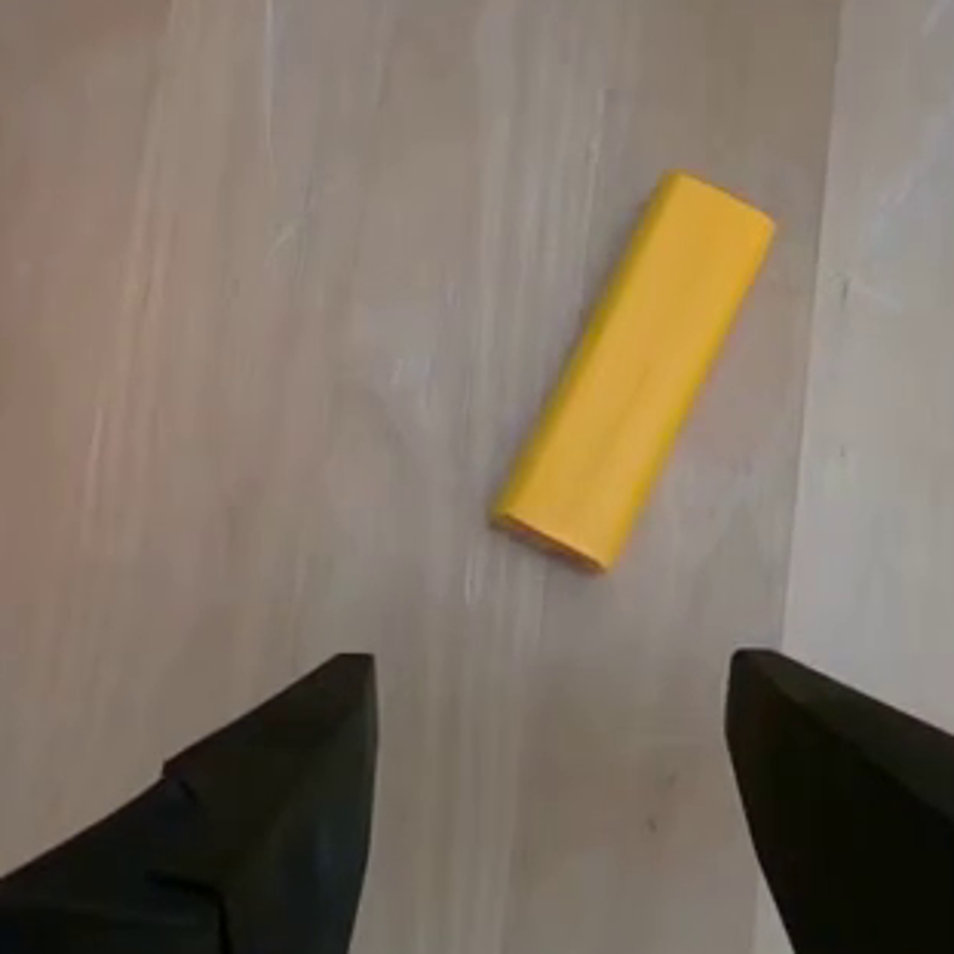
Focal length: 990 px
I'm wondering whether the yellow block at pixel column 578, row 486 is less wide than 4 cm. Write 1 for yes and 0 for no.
1
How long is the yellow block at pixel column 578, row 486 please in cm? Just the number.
7.6
